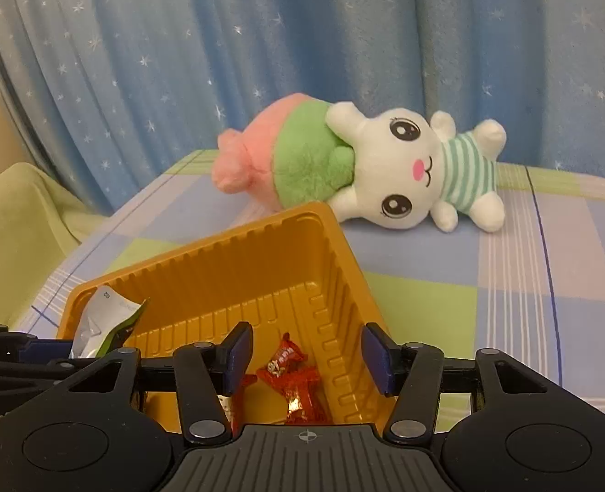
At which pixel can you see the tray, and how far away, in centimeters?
[262,228], 28.7 centimeters

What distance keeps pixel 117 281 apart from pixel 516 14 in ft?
2.019

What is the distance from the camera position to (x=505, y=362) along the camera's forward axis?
0.077 meters

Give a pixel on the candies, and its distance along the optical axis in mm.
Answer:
[291,378], 234 mm

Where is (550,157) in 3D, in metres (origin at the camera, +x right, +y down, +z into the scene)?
(0.377, -0.135, 0.412)

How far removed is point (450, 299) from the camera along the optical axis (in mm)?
273

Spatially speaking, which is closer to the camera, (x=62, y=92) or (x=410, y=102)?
(x=410, y=102)

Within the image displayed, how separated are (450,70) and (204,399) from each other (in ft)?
1.653

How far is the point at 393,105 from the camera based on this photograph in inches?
17.64

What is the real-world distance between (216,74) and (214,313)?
484 mm

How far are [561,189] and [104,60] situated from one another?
94.4 cm

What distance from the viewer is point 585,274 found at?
24.3 cm

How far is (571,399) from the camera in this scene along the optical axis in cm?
5.4

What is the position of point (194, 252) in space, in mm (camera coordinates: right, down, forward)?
(-93, 6, 288)

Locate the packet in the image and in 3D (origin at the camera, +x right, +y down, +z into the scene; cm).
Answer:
(103, 320), at (-12.7, 4.7, 19.1)

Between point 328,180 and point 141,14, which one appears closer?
point 328,180

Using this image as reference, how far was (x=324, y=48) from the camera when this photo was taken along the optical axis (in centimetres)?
54.5

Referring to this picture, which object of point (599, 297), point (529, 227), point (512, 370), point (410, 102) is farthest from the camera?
point (410, 102)

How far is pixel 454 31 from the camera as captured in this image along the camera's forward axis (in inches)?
14.65

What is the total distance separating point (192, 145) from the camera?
2.478 ft
